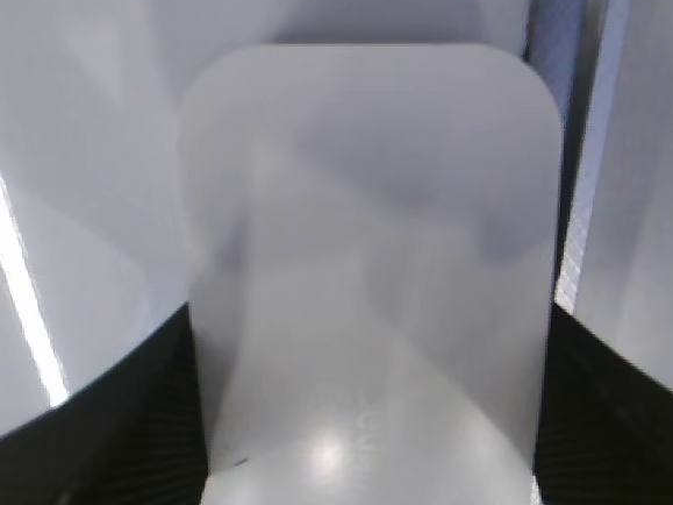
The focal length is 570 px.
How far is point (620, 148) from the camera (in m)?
0.132
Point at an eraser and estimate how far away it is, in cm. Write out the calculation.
Location: (372, 284)
Opposite edges: (191, 274), (551, 274)
Size in pixels = 551 − 191 = 360 px
Physical size ≈ 6.1 cm
Depth = focal length × physical size / size in pixels = 570 × 6.1 / 360 = 9.7 cm
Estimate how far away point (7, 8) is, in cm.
11.1
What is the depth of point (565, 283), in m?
0.146
